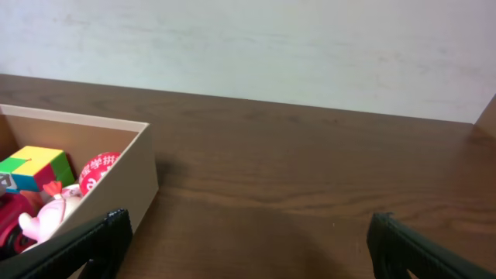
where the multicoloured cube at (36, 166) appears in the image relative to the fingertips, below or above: above
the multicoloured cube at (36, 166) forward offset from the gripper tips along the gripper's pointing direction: 17.2 cm
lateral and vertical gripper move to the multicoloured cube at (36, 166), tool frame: 24.0 cm left / 7.6 cm down
